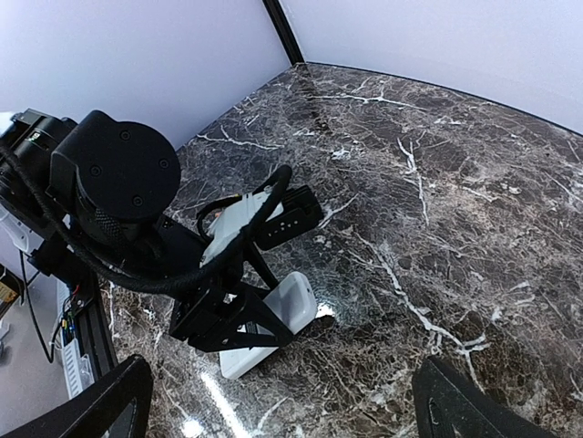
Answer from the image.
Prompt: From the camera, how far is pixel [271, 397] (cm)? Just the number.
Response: 28.1

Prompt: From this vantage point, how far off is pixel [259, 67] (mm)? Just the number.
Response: 792

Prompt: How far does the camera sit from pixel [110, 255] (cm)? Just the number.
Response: 19.7

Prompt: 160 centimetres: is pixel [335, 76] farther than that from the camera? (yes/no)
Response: No

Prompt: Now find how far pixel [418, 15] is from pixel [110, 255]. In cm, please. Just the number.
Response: 58.9

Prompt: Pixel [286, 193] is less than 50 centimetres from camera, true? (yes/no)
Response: Yes

